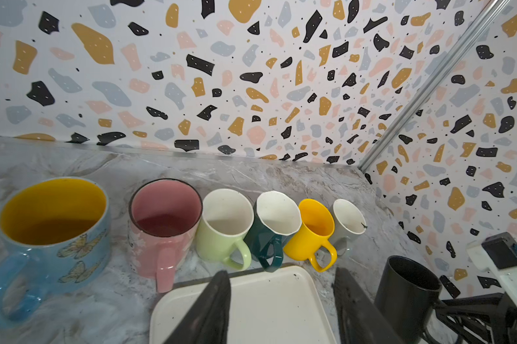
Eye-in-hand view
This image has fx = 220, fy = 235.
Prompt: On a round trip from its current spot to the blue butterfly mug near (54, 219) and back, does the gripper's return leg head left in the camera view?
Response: no

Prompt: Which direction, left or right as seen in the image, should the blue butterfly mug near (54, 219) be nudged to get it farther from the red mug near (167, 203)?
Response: left

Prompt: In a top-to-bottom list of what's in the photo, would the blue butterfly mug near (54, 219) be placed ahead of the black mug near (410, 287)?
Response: yes

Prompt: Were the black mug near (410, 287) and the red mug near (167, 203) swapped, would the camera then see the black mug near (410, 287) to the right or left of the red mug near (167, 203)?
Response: left

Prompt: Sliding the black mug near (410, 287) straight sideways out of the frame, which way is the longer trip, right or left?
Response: left

